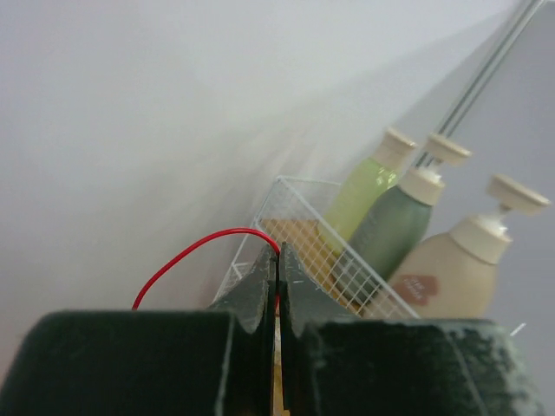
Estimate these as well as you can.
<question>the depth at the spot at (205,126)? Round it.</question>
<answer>That's 40 centimeters.</answer>
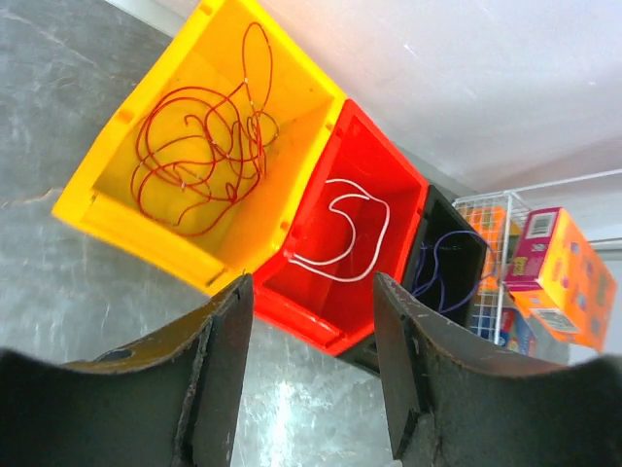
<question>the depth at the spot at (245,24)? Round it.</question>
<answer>That's 26 centimeters.</answer>
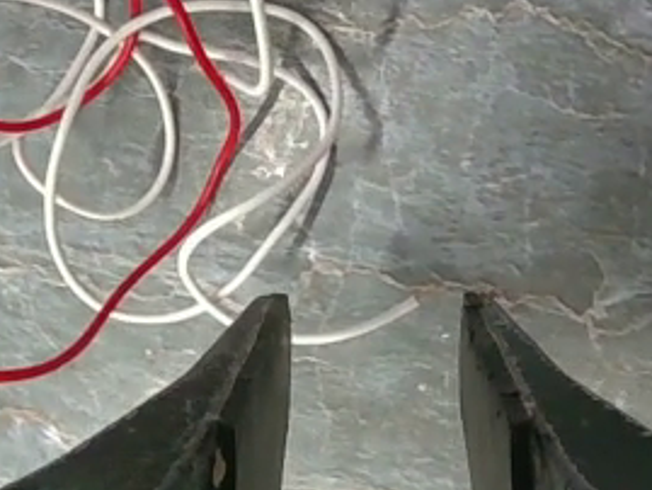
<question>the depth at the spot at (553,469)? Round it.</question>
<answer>That's 8 centimeters.</answer>
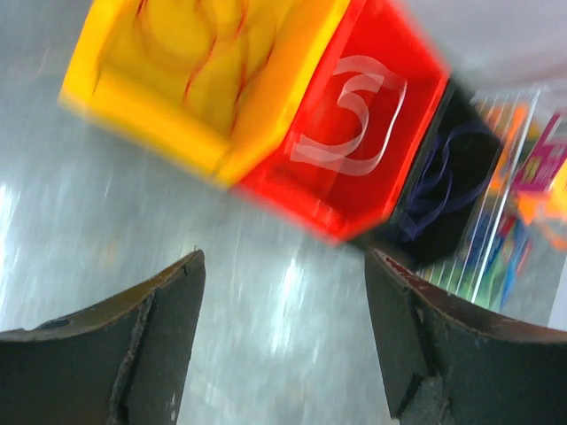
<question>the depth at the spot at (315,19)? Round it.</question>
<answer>That's 24 centimeters.</answer>
